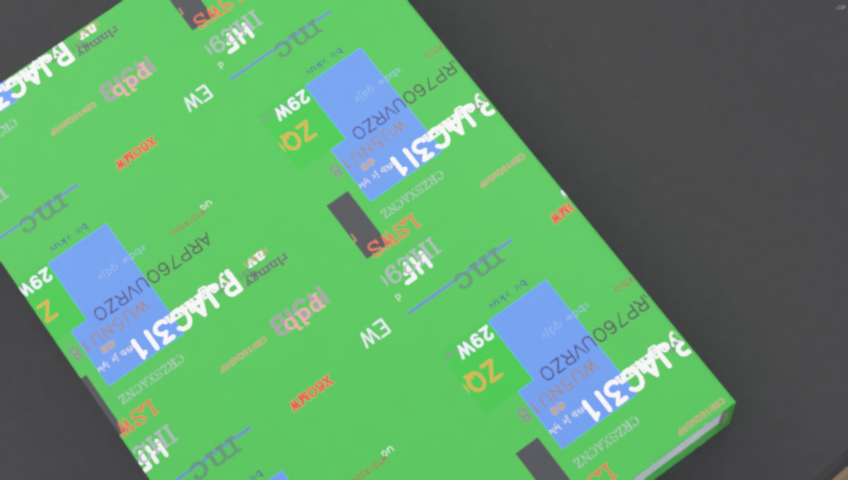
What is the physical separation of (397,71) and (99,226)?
0.351 ft

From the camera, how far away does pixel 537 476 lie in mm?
558

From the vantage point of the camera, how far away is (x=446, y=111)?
59.9 centimetres

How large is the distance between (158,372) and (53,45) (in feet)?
0.45

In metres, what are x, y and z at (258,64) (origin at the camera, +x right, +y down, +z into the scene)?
(-0.054, -0.057, 0.609)

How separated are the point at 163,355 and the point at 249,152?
71mm

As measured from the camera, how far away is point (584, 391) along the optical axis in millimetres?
565

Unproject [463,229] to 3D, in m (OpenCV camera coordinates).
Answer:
(0.012, -0.003, 0.585)

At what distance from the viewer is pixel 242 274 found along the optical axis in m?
0.59

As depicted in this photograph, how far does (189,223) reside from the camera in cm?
59.3

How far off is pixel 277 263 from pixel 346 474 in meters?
0.07

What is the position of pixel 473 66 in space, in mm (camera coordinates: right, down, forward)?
(17, -59, 635)

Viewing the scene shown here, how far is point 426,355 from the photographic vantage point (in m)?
0.57

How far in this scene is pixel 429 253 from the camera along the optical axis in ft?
1.91

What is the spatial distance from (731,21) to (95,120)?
0.703 feet

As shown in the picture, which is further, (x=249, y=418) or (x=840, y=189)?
(x=840, y=189)

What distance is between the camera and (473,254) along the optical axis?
0.58m

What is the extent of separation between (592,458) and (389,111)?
129 millimetres

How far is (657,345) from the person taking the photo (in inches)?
22.37
